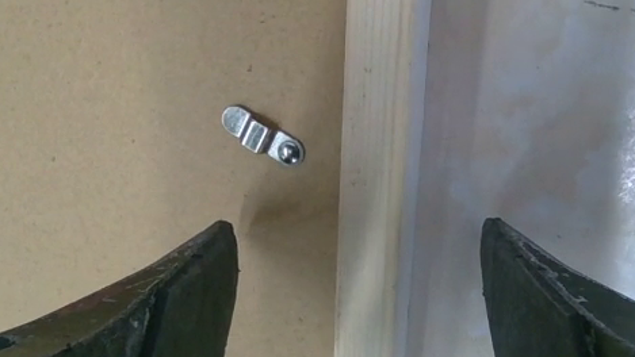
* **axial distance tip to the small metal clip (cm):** 2.3
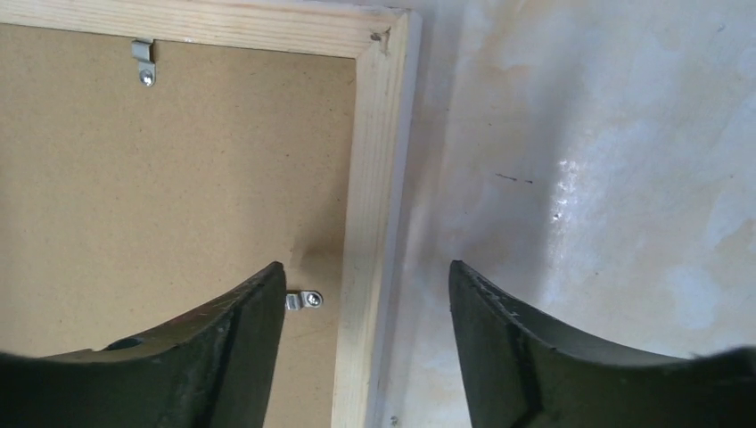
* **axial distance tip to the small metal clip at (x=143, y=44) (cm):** 7.0
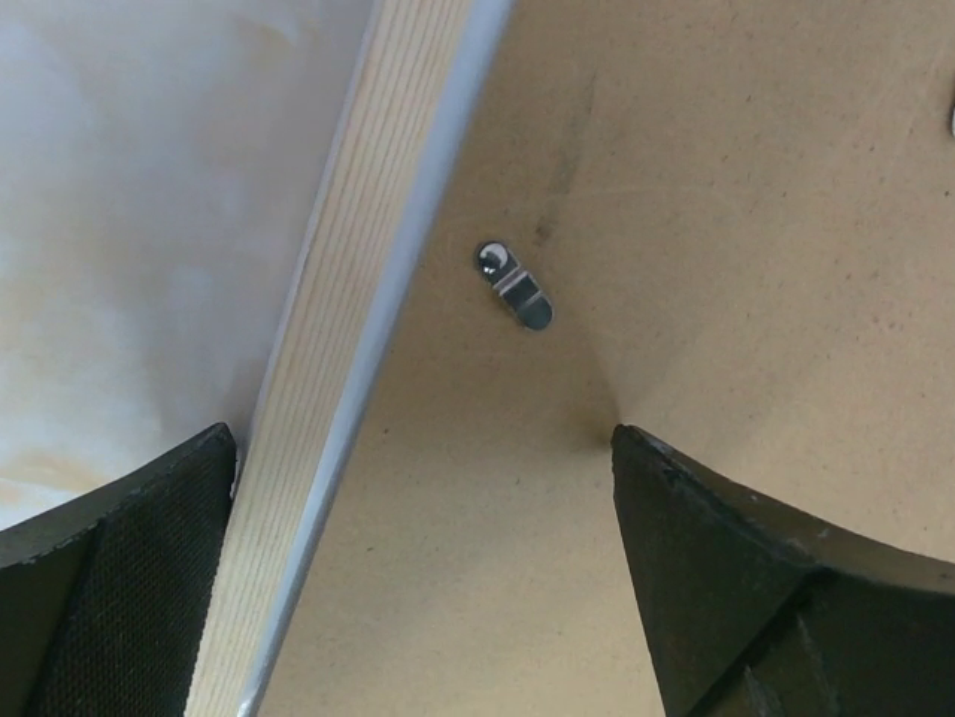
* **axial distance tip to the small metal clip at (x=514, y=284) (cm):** 2.4
